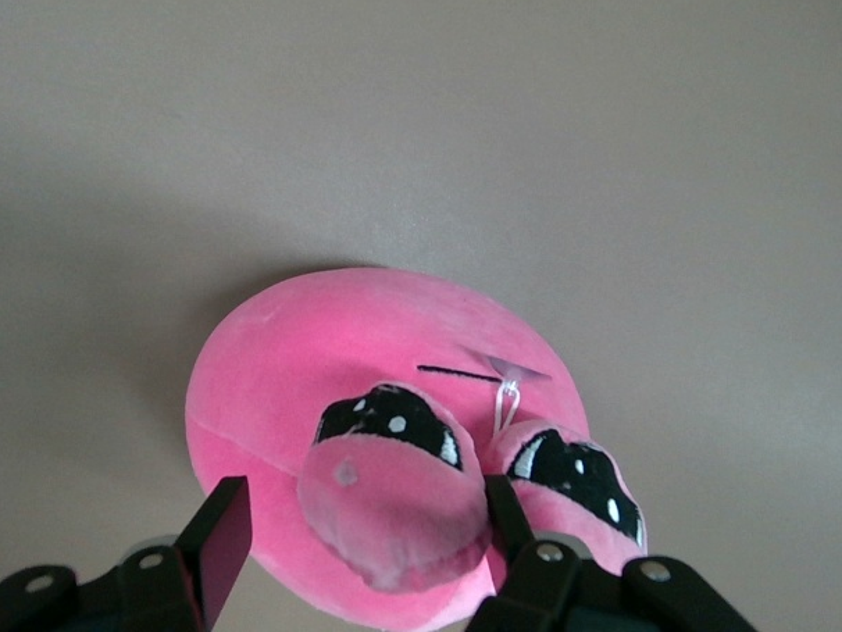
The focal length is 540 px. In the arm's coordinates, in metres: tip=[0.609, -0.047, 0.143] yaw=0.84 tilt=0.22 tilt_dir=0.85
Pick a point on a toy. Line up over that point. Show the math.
Toy: at (324, 424)
Where the gripper would land: (365, 496)
Error right in the image ~ -0.013 m
Error up in the image ~ 0.028 m
Image right, in the arm's axes = (cos(yaw), sin(yaw)) = (cos(0.84), sin(0.84)) = (0.667, 0.745)
Image up, in the arm's axes = (-sin(yaw), cos(yaw)) = (-0.745, 0.667)
Move = error right * image right + error up * image up = -0.013 * (0.667, 0.745) + 0.028 * (-0.745, 0.667) = (-0.030, 0.009) m
New position = tip + move = (0.609, -0.047) + (-0.030, 0.009) = (0.579, -0.038) m
Distance to move = sqrt((-0.030)**2 + 0.009**2) = 0.031 m
Lined up already (within 0.02 m)? 0.031 >= 0.02, so no
